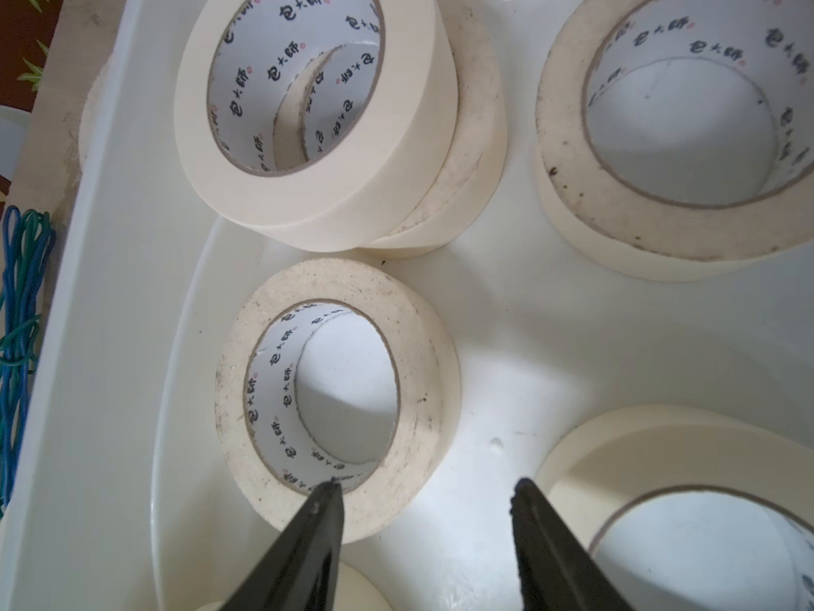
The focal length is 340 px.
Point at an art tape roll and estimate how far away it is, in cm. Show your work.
Position in the image: (280, 463)
Edge pixels: (262, 516), (401, 284)
Span in the image = sqrt((401 - 262)^2 + (516 - 284)^2) = 270 px
True span ≈ 11.7 cm
Depth = focal length * true span / span in the image = 340 * 11.7 / 270 = 14.7 cm
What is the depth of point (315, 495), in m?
0.088
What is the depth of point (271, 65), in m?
0.160
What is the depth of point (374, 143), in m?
0.114
